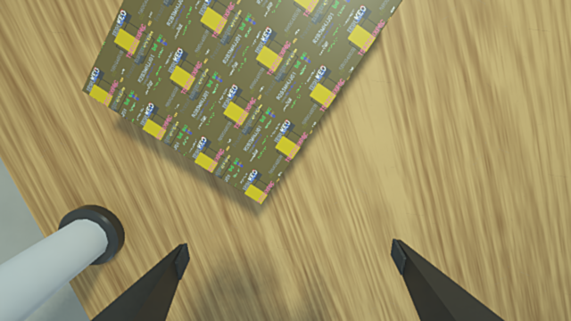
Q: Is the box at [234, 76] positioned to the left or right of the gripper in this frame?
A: Left
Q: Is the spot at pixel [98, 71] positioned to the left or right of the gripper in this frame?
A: Left
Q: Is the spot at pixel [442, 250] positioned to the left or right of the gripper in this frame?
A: Right
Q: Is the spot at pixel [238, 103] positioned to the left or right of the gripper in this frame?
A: Left
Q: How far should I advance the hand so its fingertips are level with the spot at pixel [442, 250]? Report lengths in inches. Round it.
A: 8 in
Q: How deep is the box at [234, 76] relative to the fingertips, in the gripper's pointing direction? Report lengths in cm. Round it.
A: 17 cm
